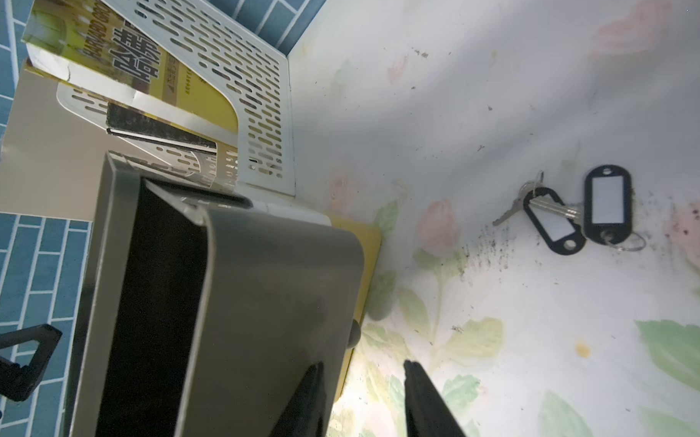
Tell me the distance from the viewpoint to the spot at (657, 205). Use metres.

About 0.15 m from the camera.

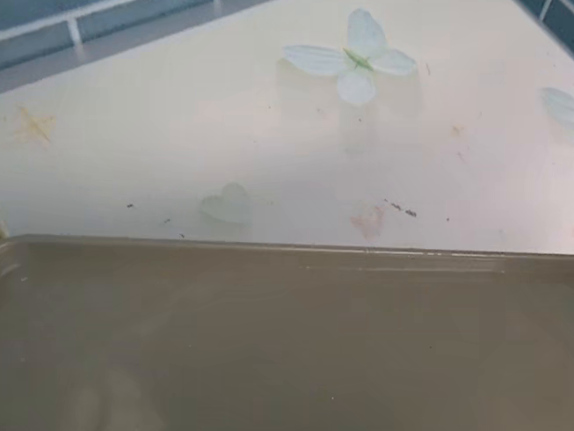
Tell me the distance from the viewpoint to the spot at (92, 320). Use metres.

About 0.17 m from the camera.

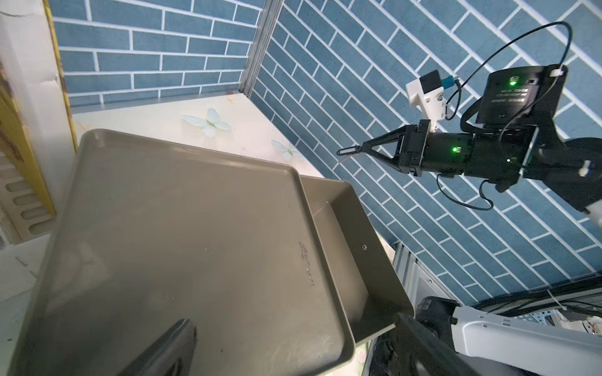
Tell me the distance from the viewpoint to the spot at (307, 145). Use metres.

About 0.73 m from the camera.

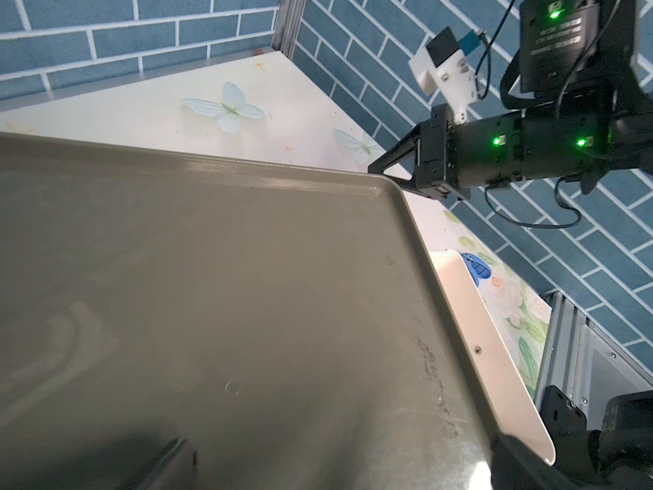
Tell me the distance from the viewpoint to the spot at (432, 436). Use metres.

About 0.13 m from the camera.

